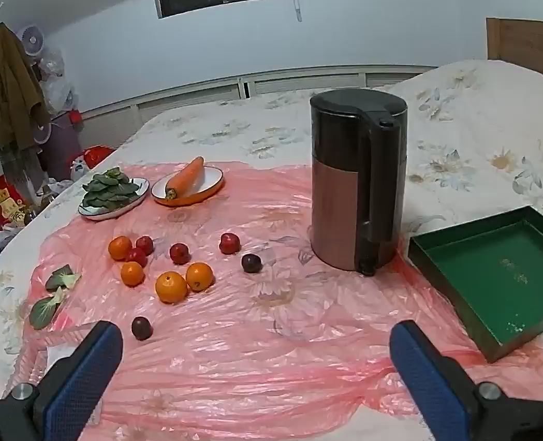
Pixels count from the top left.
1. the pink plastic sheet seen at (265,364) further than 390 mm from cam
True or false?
False.
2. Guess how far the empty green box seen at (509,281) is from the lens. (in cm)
35.8 cm.
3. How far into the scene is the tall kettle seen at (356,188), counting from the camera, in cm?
39.1 cm.
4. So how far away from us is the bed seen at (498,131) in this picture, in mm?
695 mm.
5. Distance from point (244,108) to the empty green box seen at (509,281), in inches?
49.7 in.
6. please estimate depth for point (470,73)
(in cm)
93.1 cm.
